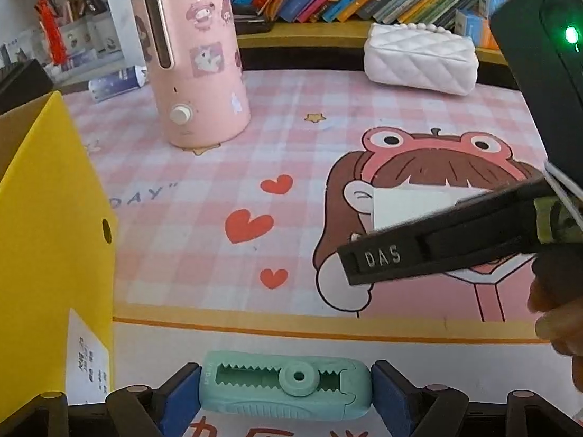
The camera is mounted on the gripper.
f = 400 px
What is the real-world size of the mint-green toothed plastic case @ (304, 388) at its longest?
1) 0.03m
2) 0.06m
2) 0.06m
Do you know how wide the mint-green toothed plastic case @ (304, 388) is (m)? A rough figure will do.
0.02m
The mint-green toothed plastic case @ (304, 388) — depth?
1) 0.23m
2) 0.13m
2) 0.13m
